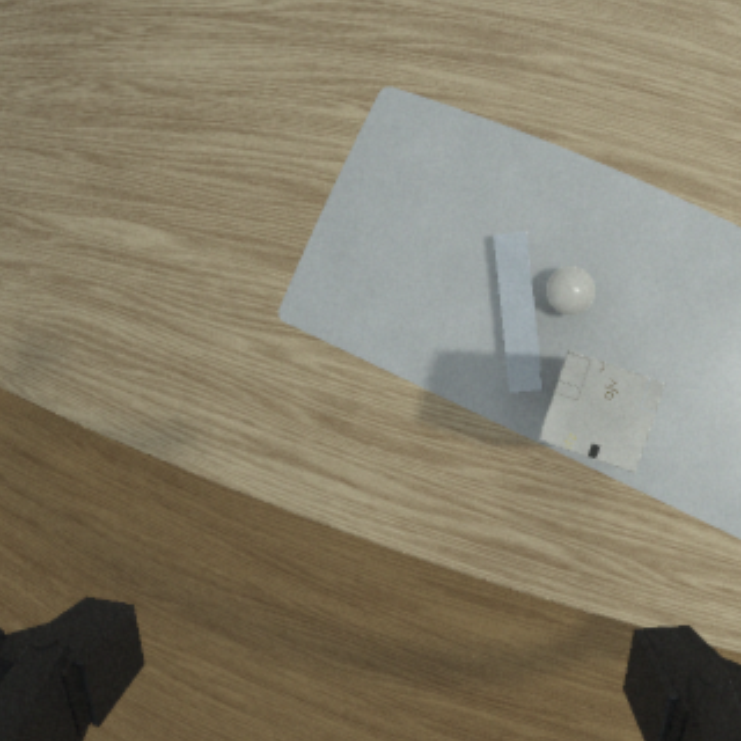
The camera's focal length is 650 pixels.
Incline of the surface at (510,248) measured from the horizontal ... 0°
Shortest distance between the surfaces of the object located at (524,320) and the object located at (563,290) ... 12mm
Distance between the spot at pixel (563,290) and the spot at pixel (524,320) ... 49mm
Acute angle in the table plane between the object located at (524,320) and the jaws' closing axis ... 83°
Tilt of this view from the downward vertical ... 17°
